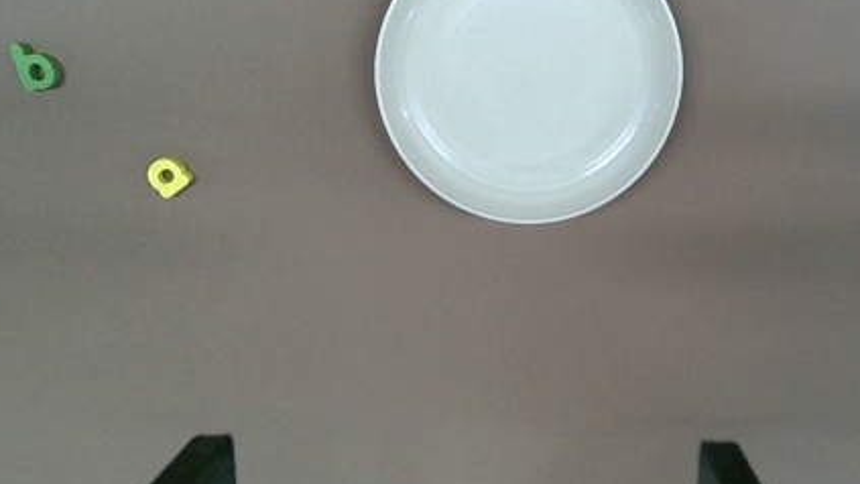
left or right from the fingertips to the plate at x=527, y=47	right
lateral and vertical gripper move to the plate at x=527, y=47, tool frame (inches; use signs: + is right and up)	(1, 4)
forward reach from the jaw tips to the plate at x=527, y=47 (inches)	15
